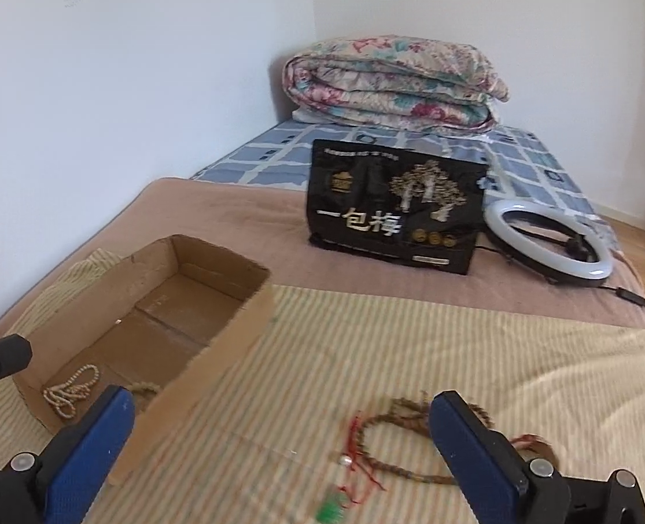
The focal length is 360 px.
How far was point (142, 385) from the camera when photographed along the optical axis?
0.296 metres

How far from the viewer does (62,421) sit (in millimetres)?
254

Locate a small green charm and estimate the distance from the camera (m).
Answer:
(329, 512), 0.219 m

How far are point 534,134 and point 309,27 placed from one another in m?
1.081

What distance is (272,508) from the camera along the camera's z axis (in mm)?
220

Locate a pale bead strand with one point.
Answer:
(73, 395)

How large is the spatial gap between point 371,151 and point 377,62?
746 mm

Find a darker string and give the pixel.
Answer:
[147,392]

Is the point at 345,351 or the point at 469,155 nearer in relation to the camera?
the point at 345,351

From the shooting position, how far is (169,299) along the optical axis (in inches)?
15.79

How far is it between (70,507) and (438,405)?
0.104 meters

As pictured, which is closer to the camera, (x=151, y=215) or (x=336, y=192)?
(x=336, y=192)

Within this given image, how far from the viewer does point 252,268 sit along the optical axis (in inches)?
14.60

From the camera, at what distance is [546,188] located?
0.800 meters

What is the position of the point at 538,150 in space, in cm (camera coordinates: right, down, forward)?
(80.7, -41.9, 109.8)

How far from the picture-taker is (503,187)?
76.5 centimetres

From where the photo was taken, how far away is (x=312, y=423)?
11.19 inches

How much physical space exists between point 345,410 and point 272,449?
2.88 inches

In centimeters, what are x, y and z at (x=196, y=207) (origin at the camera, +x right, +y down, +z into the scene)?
(-22.7, -10.2, 61.6)

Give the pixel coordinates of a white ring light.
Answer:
(550, 244)

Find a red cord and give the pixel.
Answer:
(352, 434)

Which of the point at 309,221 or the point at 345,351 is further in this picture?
the point at 309,221
